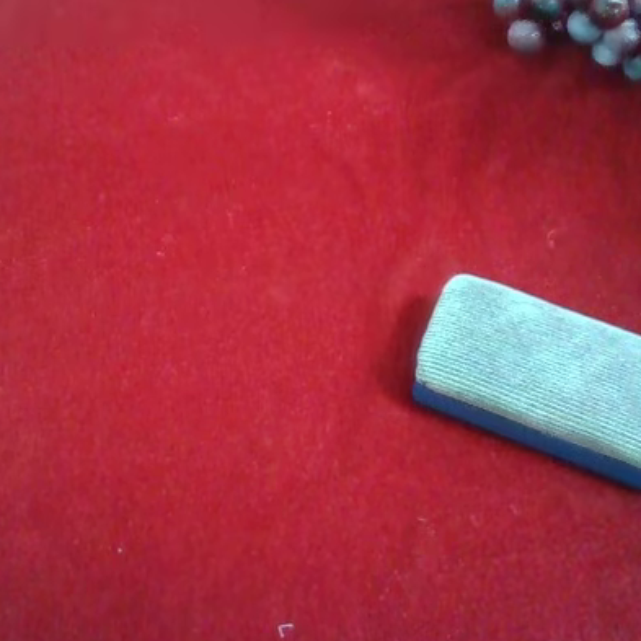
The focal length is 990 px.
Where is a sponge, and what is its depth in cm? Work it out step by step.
Location: (568, 377)
Edges: (546, 451), (595, 320)
Span in the image = sqrt((595 - 546)**2 + (451 - 320)**2) = 140 px
Real span ~ 5.7 cm
Depth = focal length * real span / span in the image = 990 * 5.7 / 140 = 40.3 cm
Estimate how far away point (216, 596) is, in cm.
36.2
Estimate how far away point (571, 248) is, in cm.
45.7
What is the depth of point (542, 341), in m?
0.396
